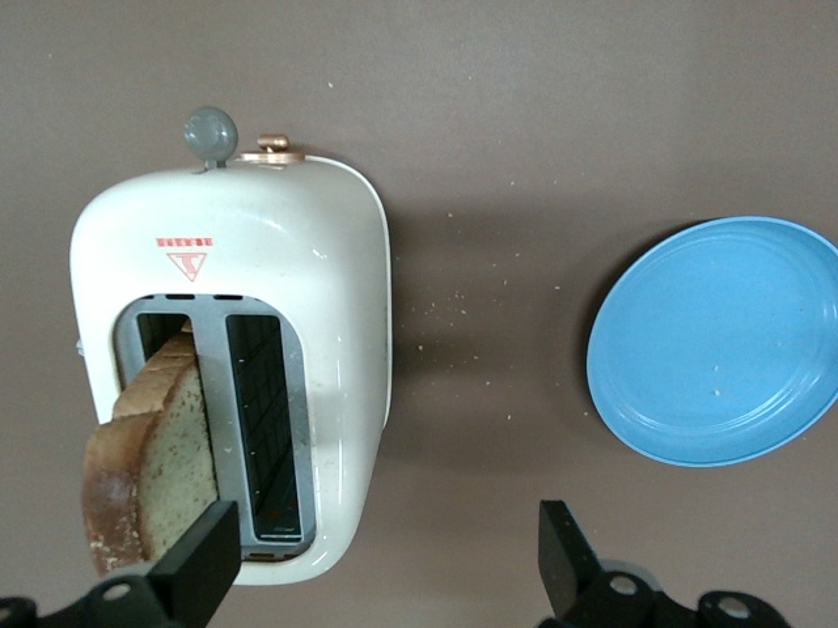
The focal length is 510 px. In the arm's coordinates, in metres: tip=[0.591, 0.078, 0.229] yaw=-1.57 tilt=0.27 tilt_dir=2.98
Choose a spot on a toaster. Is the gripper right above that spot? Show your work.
Toaster: pixel (259, 249)
Spot straight below the gripper: (423, 291)
Gap right in the picture ≈ -0.061 m
Gap up in the picture ≈ 0.069 m
Picture right, in the arm's axes = (cos(yaw), sin(yaw)) = (cos(-1.57), sin(-1.57)) = (0.001, -1.000)
Picture up, in the arm's axes = (-sin(yaw), cos(yaw)) = (1.000, 0.001)
Move = gap right × picture right + gap up × picture up = -0.061 × (0.001, -1.000) + 0.069 × (1.000, 0.001) = (0.069, 0.061) m
Goal = tip + move = (0.591, 0.078) + (0.069, 0.061) = (0.660, 0.139) m
Distance to move = √(0.069² + 0.061²) = 0.092 m
Lined up (within 0.02 m)? 0.092 ≥ 0.02, so no
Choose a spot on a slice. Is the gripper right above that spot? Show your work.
Slice: pixel (149, 471)
Spot straight below the gripper: (423, 291)
Gap right in the picture ≈ -0.097 m
Gap up in the picture ≈ -0.006 m
Picture right, in the arm's axes = (cos(yaw), sin(yaw)) = (cos(-1.57), sin(-1.57)) = (0.001, -1.000)
Picture up, in the arm's axes = (-sin(yaw), cos(yaw)) = (1.000, 0.001)
Move = gap right × picture right + gap up × picture up = -0.097 × (0.001, -1.000) + (-0.006) × (1.000, 0.001) = (-0.006, 0.097) m
Goal = tip + move = (0.591, 0.078) + (-0.006, 0.097) = (0.585, 0.175) m
Distance to move = √((-0.006)² + 0.097²) = 0.097 m
Lined up (within 0.02 m)? 0.097 ≥ 0.02, so no
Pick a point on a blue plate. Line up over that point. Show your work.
Blue plate: pixel (714, 343)
Spot straight below the gripper: (423, 291)
Gap right in the picture ≈ 0.224 m
Gap up in the picture ≈ -0.043 m
Picture right, in the arm's axes = (cos(yaw), sin(yaw)) = (cos(-1.57), sin(-1.57)) = (0.001, -1.000)
Picture up, in the arm's axes = (-sin(yaw), cos(yaw)) = (1.000, 0.001)
Move = gap right × picture right + gap up × picture up = 0.224 × (0.001, -1.000) + (-0.043) × (1.000, 0.001) = (-0.043, -0.224) m
Goal = tip + move = (0.591, 0.078) + (-0.043, -0.224) = (0.548, -0.146) m
Distance to move = √((-0.043)² + (-0.224)²) = 0.228 m
Lined up before the move (within 0.02 m)? 0.228 ≥ 0.02, so no
